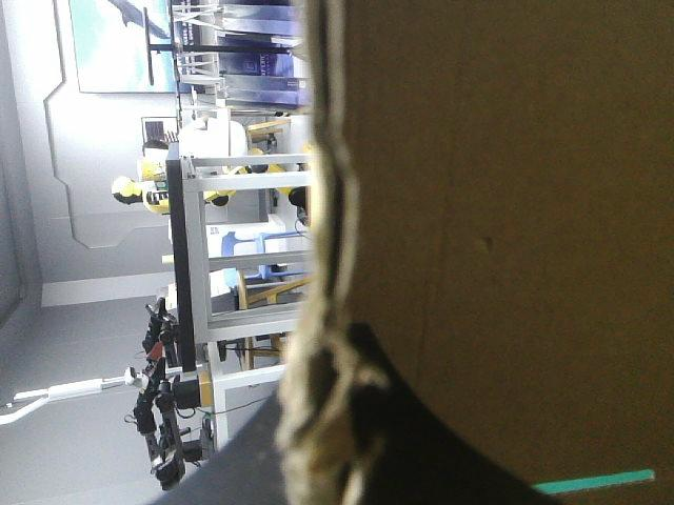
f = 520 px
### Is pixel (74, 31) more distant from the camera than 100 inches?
Yes

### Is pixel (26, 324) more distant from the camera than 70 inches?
Yes

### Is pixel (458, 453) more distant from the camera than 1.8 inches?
Yes

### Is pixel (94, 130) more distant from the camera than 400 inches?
No

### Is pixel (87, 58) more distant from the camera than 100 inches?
Yes

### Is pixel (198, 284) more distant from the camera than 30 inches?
Yes

